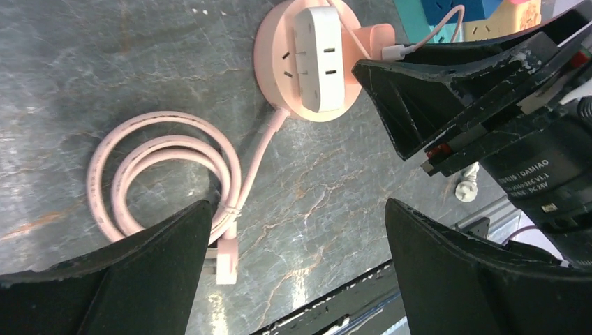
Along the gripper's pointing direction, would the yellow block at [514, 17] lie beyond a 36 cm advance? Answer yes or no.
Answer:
no
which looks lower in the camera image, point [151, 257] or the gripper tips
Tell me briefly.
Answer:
Point [151, 257] is lower in the camera image.
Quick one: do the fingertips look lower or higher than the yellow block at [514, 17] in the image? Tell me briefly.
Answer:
In the image, the fingertips appear lower than the yellow block at [514, 17].
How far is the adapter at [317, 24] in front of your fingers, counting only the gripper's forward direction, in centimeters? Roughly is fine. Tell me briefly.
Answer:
10 cm ahead.
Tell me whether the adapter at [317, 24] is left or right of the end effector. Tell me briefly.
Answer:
Easy: right.
